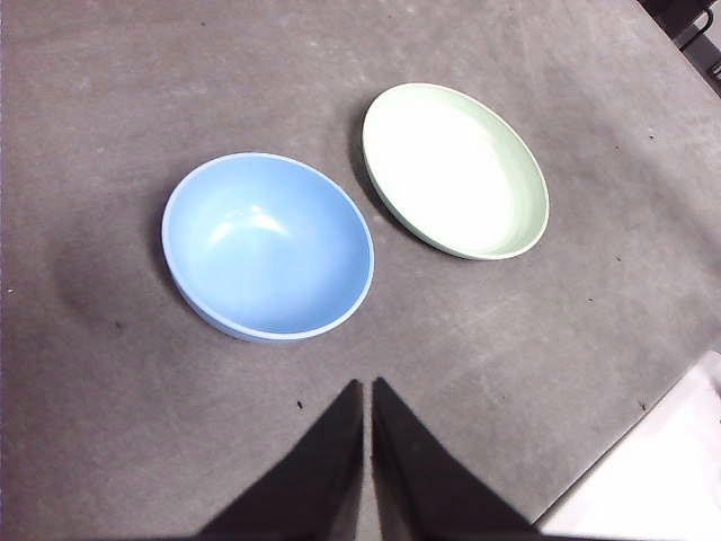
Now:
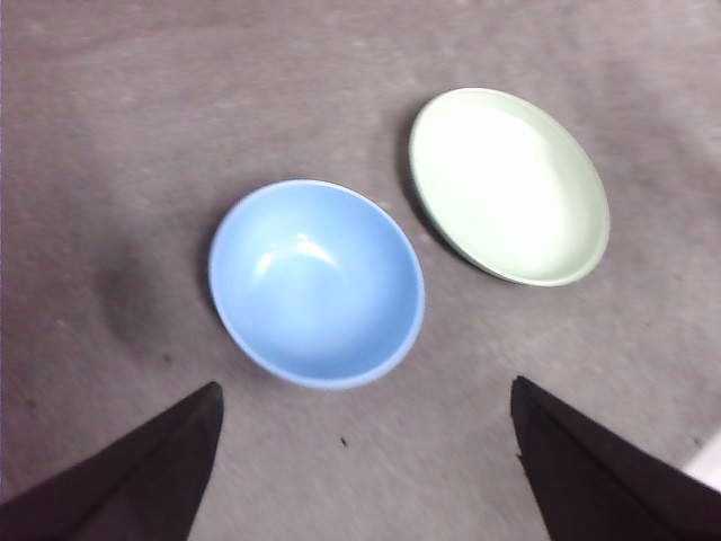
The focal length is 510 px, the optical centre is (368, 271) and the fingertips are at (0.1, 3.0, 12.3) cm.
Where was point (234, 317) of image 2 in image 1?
[187, 273]
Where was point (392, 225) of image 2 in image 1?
[343, 197]
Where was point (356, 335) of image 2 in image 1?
[310, 300]
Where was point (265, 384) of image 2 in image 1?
[219, 350]
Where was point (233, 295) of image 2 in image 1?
[186, 257]
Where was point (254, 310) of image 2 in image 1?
[208, 277]
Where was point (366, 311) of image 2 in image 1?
[319, 278]
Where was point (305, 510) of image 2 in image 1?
[260, 466]
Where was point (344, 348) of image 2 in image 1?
[298, 312]
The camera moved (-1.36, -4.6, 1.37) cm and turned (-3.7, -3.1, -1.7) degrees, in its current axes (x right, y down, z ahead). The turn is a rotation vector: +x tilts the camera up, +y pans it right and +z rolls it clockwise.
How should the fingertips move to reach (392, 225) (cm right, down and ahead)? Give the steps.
Match in image 1: (343, 197)
Lens distortion: small
Corrected for the turn = (343, 197) rotated by (3.7, 3.1, 1.7) degrees = (373, 163)
Parallax in y = 163 - 225 = -62 px
Pixels from centre = 163 - 271 = -108 px
Depth = (focal length × move down - pixels from centre × move ahead) / parallax = (510 × (-4.6) - (-108) × 1.37) / (-62) = (-2346 - (-147.96)) / (-62) = -2198.04 / (-62) = 35.5 cm
Right of the camera = (x - centre x) × depth / focal length = (392 - 368) × 35.5 / 510 = 1.7 cm
Down from the camera = (y - centre y) × depth / focal length = (225 - 271) × 35.5 / 510 = -3.2 cm
From the fingertips = (right, down, depth) - fingertips = (1.7, -3.2, 35.5) - (0.1, 3.0, 12.3) = (1.6, -6.2, 23.2) cm
Between the fingers? no
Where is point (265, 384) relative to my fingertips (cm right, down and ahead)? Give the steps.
Match in image 1: (219, 350)
Lens distortion: small
Corrected for the turn = (219, 350) rotated by (3.7, 3.1, 1.7) degrees = (248, 312)
Parallax in y = 312 - 384 = -72 px
Pixels from centre = 312 - 271 = 41 px
Depth = (focal length × move down - pixels from centre × move ahead) / parallax = (510 × (-4.6) - 41 × 1.37) / (-72) = (-2346 - 56.17) / (-72) = -2402.17 / (-72) = 33.4 cm
Right of the camera = (x - centre x) × depth / focal length = (265 - 368) × 33.4 / 510 = -6.7 cm
Down from the camera = (y - centre y) × depth / focal length = (384 - 271) × 33.4 / 510 = 7.4 cm
From the fingertips = (right, down, depth) - fingertips = (-6.7, 7.4, 33.4) - (0.1, 3.0, 12.3) = (-6.8, 4.4, 21.1) cm
Between the fingers? no
